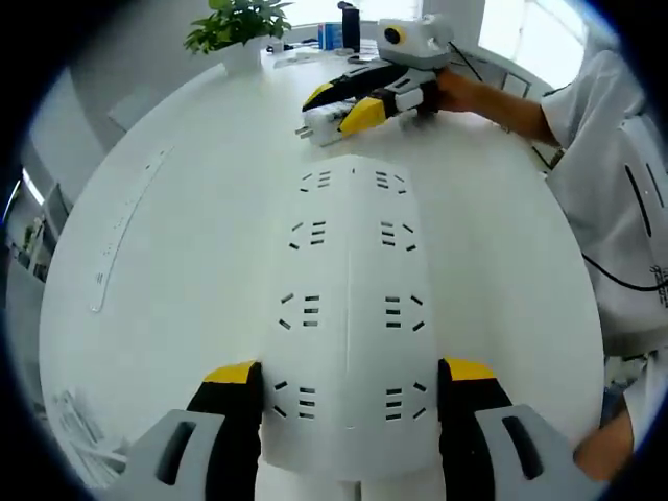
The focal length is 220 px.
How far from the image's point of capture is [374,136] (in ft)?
0.73

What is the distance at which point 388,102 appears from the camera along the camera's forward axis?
17.0 cm

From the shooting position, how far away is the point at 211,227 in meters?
0.17

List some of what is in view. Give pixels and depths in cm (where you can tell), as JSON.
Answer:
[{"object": "white round table", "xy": [187, 303], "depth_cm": 13.9}, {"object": "potted plant", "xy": [240, 27]}, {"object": "long white rail", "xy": [125, 223]}, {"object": "charger", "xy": [323, 125], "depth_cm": 18.7}, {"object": "white power strip", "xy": [349, 313], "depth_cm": 9.8}]

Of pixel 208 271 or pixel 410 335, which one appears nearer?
pixel 410 335

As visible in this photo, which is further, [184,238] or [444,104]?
[444,104]

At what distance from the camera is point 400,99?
17.0cm

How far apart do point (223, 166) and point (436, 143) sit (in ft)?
0.83

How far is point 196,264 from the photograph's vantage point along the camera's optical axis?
15.4 cm

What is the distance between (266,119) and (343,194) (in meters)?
0.23

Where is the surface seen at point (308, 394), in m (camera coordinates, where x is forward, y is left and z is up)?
(0.081, 0.015, -0.057)

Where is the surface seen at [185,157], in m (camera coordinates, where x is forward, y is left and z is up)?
(0.233, 0.229, 0.150)

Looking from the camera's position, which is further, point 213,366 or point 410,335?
point 213,366

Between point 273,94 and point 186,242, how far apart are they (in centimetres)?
33.1

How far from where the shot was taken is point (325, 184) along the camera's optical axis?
0.476 ft

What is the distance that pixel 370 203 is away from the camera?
13.5 cm

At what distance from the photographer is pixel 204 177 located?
0.670ft

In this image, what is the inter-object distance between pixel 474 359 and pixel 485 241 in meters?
0.10
